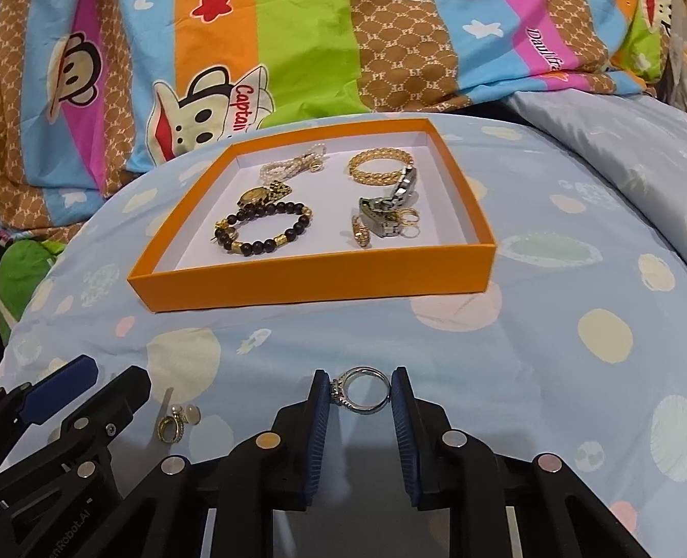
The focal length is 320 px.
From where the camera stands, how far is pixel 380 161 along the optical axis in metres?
0.276

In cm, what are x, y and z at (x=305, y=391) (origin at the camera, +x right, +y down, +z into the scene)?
(-1.7, 4.9, 13.1)

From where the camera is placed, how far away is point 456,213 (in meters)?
0.204

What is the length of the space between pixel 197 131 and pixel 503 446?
1.689 feet

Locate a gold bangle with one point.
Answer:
(378, 167)

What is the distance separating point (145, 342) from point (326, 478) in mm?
140

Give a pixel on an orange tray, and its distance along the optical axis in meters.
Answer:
[308,280], 0.155 meters

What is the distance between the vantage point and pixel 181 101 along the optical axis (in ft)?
1.262

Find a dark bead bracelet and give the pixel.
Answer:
(262, 228)

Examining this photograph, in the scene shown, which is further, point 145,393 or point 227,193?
point 227,193

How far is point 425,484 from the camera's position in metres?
0.060

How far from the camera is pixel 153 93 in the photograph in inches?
14.97

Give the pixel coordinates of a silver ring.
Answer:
[363, 389]

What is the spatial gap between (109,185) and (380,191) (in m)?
0.515

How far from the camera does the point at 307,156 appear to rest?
287 mm

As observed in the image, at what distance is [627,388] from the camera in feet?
0.318

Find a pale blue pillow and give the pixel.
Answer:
(667, 163)

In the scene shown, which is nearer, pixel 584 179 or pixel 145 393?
pixel 145 393

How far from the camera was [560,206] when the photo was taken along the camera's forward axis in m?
0.199

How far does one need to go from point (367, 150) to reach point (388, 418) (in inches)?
9.61

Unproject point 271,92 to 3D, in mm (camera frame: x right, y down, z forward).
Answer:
(-110, -280, 408)

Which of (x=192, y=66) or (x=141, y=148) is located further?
(x=141, y=148)
